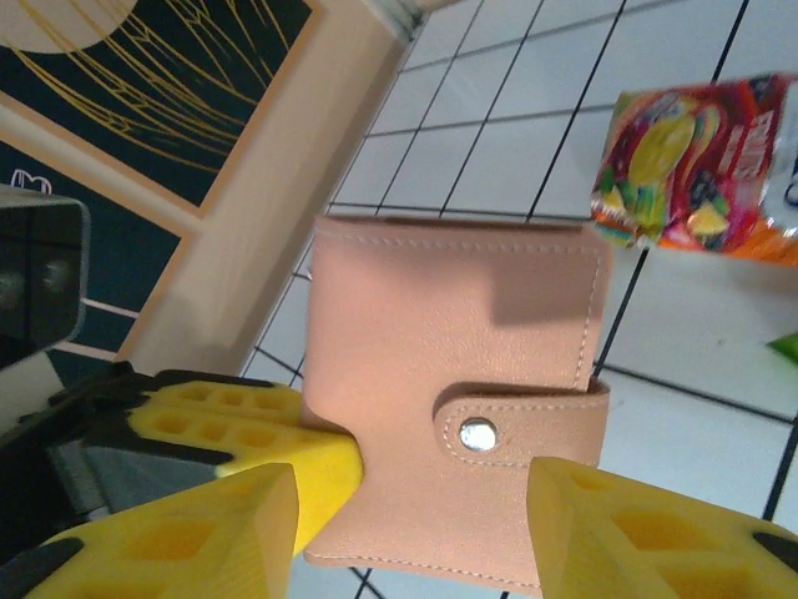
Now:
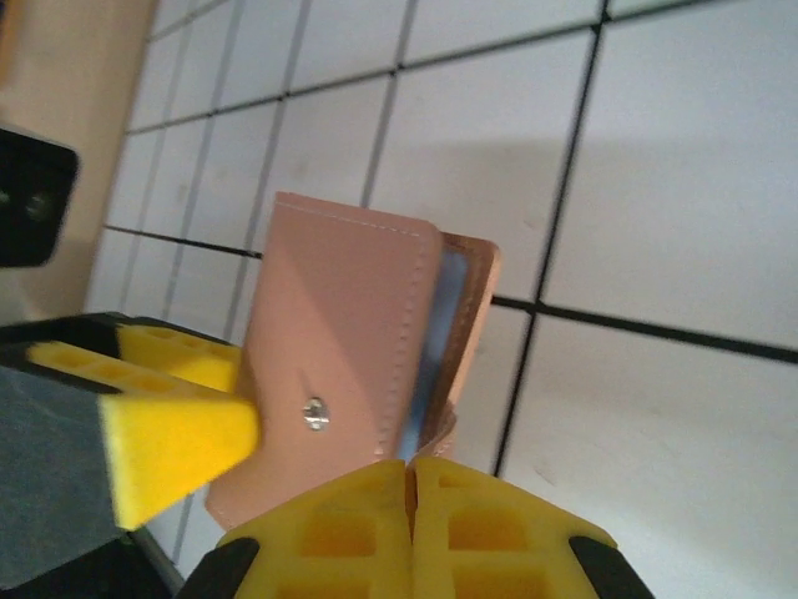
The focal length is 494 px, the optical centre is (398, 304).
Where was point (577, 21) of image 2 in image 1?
[777, 412]
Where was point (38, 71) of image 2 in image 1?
[233, 208]
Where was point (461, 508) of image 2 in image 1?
on the gripper
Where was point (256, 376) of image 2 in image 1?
moved
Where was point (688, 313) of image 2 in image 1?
out of view
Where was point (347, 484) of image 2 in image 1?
on the gripper
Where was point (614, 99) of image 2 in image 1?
out of view
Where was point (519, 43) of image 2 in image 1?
[721, 402]
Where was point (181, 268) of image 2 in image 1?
hidden
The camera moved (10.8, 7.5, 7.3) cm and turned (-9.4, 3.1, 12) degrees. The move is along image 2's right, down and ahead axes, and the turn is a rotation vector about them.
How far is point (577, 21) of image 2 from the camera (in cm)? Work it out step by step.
Same point in image 1: (777, 412)
Lens distortion: small
Without the rotation = (777, 412) rotated by (9.4, -3.1, -12) degrees = (738, 253)
Parallax in y = 253 − 21 = 232 px
Pixels from centre = 253 − 304 = -51 px
Depth = (focal length × move down − pixels from centre × move ahead) / parallax = (494 × 7.5 − (-51) × 7.3) / 232 = (3705 − (-372.3)) / 232 = 4077.3 / 232 = 17.6 cm
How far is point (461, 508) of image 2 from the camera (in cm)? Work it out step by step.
Same point in image 1: it moves with the camera, so can't triangulate
Depth by eye ≈ 7.1 cm
